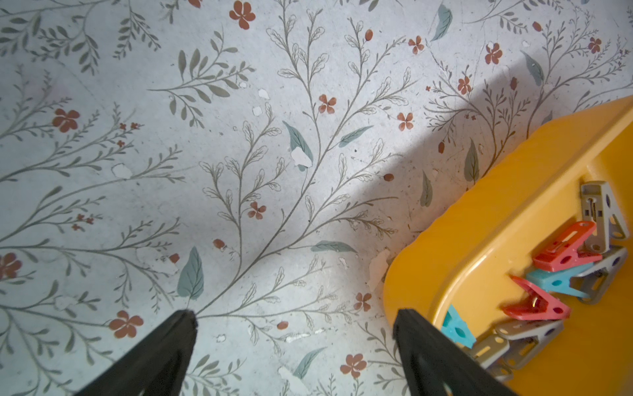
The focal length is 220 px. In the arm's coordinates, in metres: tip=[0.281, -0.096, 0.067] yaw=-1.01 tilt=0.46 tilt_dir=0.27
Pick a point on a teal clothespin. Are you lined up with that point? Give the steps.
Teal clothespin: pixel (456, 330)
Going straight down, the gripper lands at: (293, 266)
Offset right in the image ≈ 0.121 m
Offset up in the image ≈ -0.048 m
Image right, in the arm's axes = (cos(yaw), sin(yaw)) = (cos(-1.01), sin(-1.01)) = (0.532, -0.847)
Image up, in the arm's axes = (-sin(yaw), cos(yaw)) = (0.847, 0.532)
Move = offset right × image right + offset up × image up = 0.121 × (0.532, -0.847) + (-0.048) × (0.847, 0.532) = (0.024, -0.128) m
Target = tip + move = (0.281, -0.096) + (0.024, -0.128) = (0.305, -0.224) m
Length of the move = √(0.024² + (-0.128)²) = 0.130 m
Lined up (within 0.02 m)? 0.130 ≥ 0.02, so no
